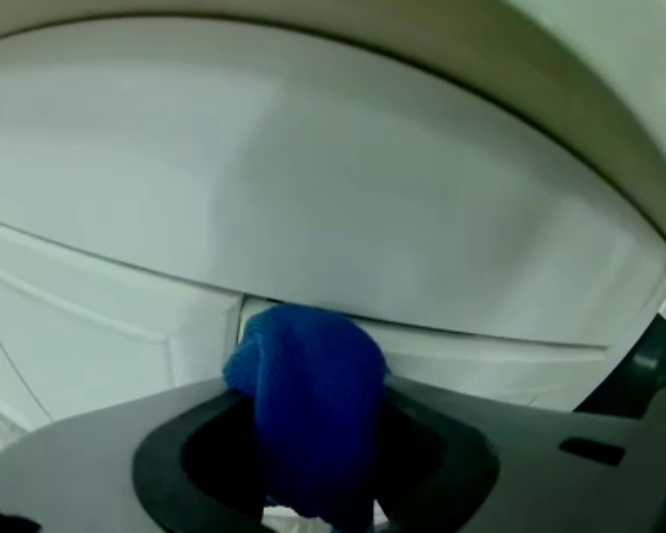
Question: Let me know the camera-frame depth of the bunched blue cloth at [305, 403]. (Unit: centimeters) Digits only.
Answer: 7.4

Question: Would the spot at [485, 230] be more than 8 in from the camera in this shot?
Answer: no

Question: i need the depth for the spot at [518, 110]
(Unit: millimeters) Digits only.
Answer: 67

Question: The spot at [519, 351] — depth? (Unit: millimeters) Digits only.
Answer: 133

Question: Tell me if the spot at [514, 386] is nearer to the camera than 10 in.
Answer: yes

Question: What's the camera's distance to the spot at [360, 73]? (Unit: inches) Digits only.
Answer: 2.4

